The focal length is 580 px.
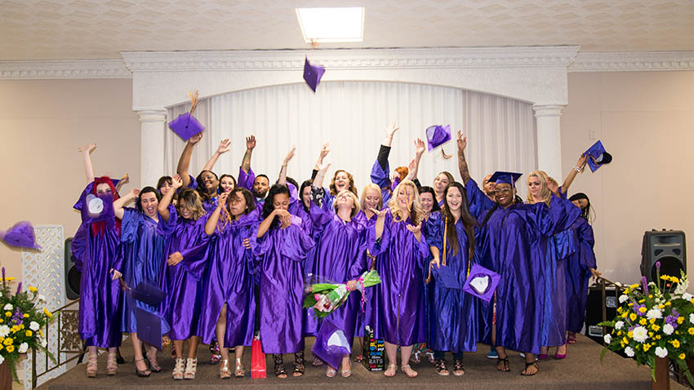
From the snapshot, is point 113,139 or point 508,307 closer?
point 508,307

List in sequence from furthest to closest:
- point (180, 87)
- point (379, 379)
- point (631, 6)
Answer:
point (180, 87) → point (631, 6) → point (379, 379)

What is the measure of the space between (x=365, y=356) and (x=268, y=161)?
3.42m

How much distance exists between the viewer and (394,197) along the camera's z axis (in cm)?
465

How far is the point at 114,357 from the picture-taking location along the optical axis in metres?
4.78

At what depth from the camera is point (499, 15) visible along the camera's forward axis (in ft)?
19.8

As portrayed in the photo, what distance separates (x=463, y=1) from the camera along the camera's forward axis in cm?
566

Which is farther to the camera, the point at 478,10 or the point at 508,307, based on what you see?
the point at 478,10

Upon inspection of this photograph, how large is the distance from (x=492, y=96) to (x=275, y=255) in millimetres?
4236

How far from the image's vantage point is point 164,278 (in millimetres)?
4727

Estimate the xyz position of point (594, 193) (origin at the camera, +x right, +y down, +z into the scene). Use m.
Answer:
(3.20, -0.02, 7.55)

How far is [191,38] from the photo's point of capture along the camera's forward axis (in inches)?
265

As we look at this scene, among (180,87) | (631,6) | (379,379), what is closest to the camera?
(379,379)

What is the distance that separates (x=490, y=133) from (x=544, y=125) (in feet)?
2.21

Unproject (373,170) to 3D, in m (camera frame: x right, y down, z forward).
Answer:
(0.26, -0.24, 5.69)

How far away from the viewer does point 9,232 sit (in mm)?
5117

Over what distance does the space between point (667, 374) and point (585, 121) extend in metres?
4.07

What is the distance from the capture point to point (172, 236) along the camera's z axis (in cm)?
478

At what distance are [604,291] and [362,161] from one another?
10.5 ft

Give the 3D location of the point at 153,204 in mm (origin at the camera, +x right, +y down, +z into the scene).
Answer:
(-1554, 75, 4688)

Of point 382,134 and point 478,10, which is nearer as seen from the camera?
point 478,10

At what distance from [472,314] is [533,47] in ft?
13.2

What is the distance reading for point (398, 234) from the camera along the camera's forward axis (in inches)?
180
